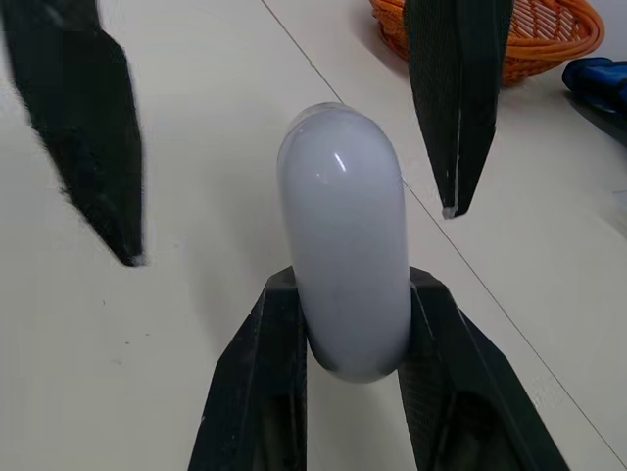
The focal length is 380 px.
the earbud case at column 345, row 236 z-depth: 0.06 m
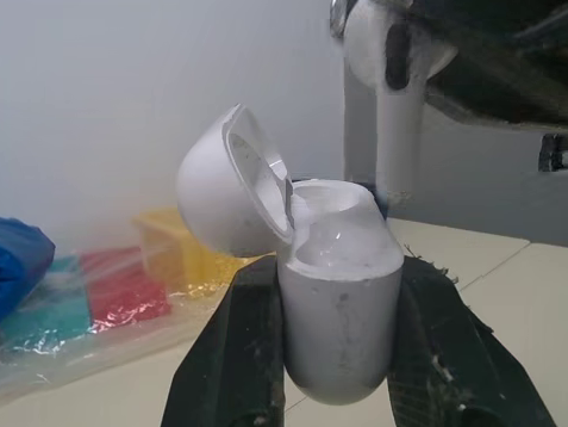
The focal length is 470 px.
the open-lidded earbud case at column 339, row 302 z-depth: 0.07 m
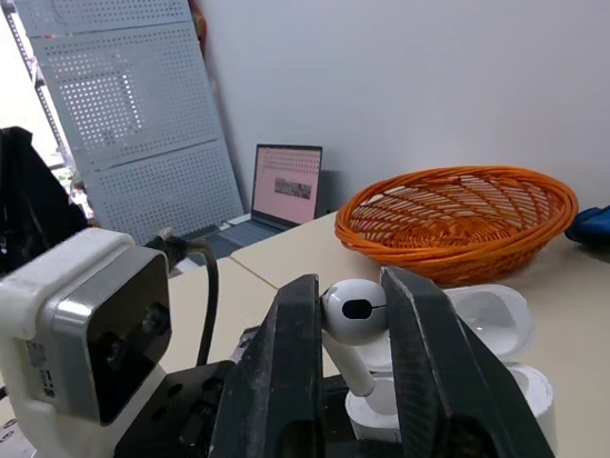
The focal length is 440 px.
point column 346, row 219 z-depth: 0.55 m
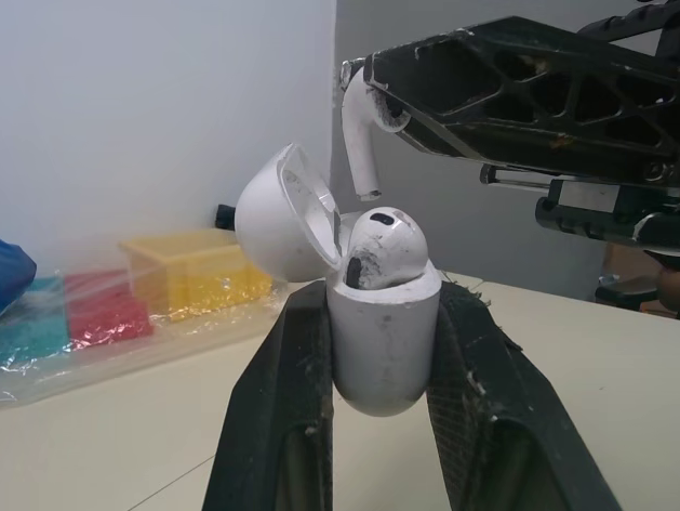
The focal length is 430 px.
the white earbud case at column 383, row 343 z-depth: 0.07 m
